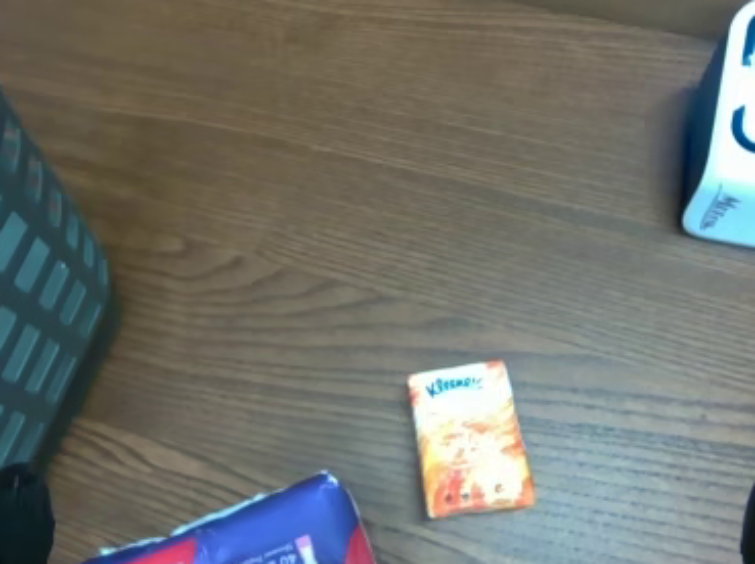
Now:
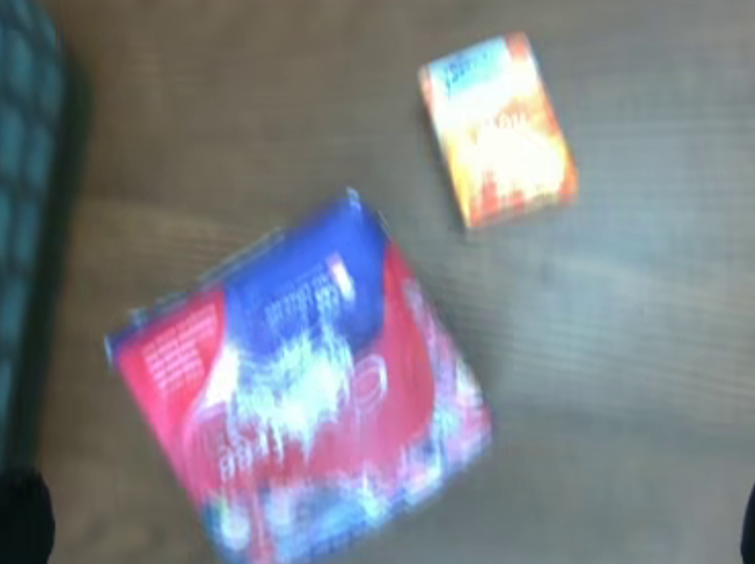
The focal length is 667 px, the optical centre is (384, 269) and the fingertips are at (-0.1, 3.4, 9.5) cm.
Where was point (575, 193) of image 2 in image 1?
[531, 503]
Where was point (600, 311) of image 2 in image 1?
out of view
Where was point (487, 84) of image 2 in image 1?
[465, 400]
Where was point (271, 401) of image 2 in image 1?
out of view
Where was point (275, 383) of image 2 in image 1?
out of view
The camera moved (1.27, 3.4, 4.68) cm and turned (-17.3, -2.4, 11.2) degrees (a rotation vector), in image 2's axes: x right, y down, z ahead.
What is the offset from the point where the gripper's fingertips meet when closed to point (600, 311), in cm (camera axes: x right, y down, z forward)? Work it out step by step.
In image 1: out of view, so can't triangulate
Depth ≈ 31.4 cm
Right of the camera = (x - centre x) · depth / focal length = (600 - 384) · 31.4 / 667 = 10.2 cm
Down from the camera = (y - centre y) · depth / focal length = (311 - 269) · 31.4 / 667 = 2.0 cm
Offset = (right, down, depth) - fingertips = (10.2, 2.0, 31.4) - (-0.1, 3.4, 9.5) = (10.3, -1.4, 21.9) cm
If I closed now, would that point be between the fingertips? no
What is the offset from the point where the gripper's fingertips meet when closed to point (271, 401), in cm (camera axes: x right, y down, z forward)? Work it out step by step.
In image 1: out of view, so can't triangulate
Depth ≈ 27.0 cm
Right of the camera = (x - centre x) · depth / focal length = (271 - 384) · 27.0 / 667 = -4.6 cm
Down from the camera = (y - centre y) · depth / focal length = (401 - 269) · 27.0 / 667 = 5.3 cm
Offset = (right, down, depth) - fingertips = (-4.6, 5.3, 27.0) - (-0.1, 3.4, 9.5) = (-4.5, 1.9, 17.5) cm
If I closed now, would that point be between the fingertips? no
